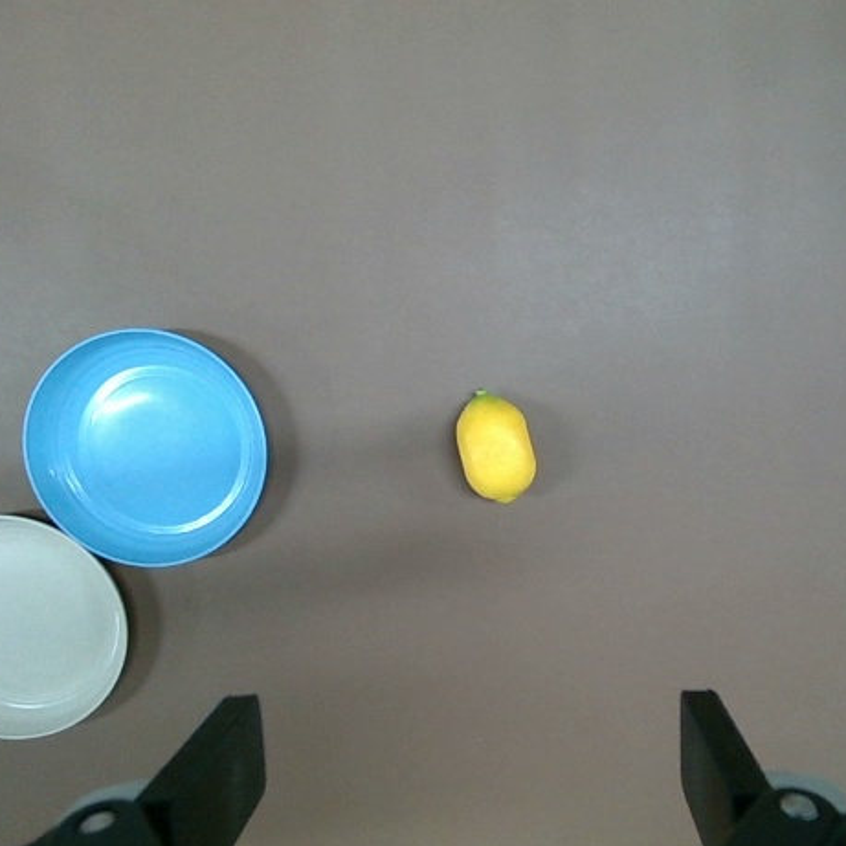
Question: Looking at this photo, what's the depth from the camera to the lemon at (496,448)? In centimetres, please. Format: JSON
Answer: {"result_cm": 55.3}

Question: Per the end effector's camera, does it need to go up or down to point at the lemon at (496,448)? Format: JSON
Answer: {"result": "up"}

